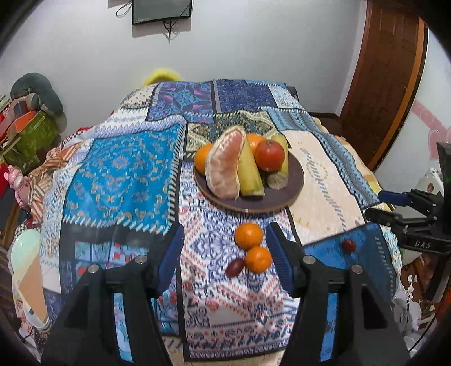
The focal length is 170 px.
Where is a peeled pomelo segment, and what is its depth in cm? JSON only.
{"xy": [221, 168], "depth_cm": 23.9}
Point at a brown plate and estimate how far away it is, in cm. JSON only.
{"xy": [274, 200], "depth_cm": 26.1}
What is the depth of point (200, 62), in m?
1.067
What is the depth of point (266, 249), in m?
0.201
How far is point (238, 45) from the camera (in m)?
1.028
